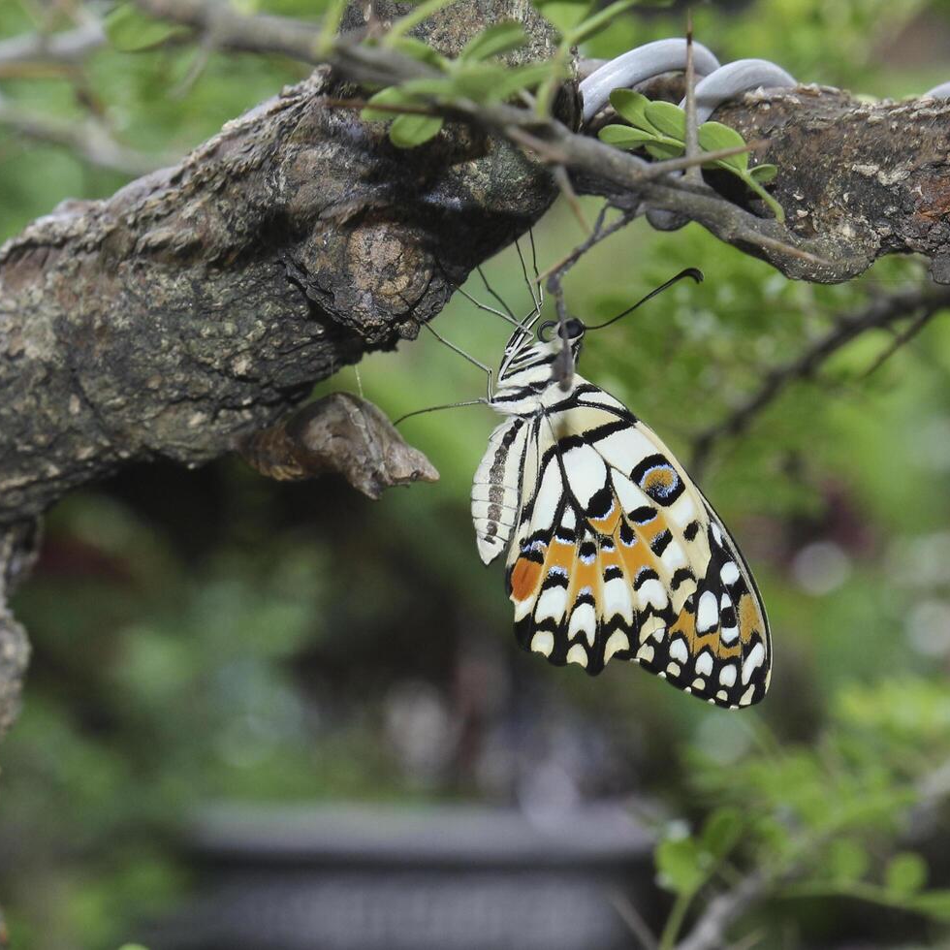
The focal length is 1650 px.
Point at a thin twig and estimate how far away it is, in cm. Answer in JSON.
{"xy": [834, 342], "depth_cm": 22.3}
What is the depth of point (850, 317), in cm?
22.3
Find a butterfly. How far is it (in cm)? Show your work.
Location: (608, 531)
Opposite edges: (500, 361), (727, 707)
Size in the image = sqrt((727 - 500)**2 + (707 - 361)**2) = 414 px
Physical size ~ 5.1 cm
Depth = focal length * physical size / size in the image = 1650 * 5.1 / 414 = 20.3 cm
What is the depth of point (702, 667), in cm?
20.4
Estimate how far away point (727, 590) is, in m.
0.210
